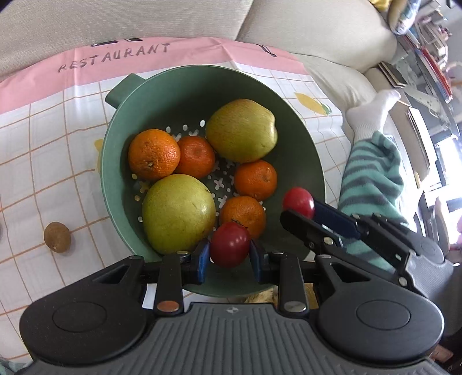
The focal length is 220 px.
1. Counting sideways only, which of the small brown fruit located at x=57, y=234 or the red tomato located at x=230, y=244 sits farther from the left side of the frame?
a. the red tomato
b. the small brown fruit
a
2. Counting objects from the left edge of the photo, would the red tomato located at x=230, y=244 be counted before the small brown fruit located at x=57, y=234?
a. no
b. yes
a
